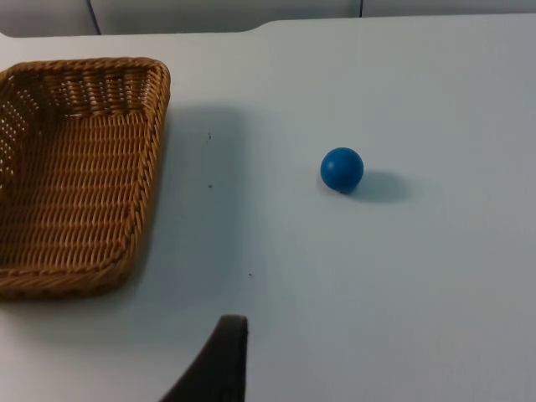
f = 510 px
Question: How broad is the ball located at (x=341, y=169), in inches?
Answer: Approx. 1.7 in

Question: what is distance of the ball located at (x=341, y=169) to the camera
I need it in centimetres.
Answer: Approx. 49.6 cm

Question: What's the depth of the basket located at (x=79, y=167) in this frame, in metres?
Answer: Approx. 0.545 m

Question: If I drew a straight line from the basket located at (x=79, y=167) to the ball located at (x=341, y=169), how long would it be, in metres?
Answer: Approx. 0.275 m

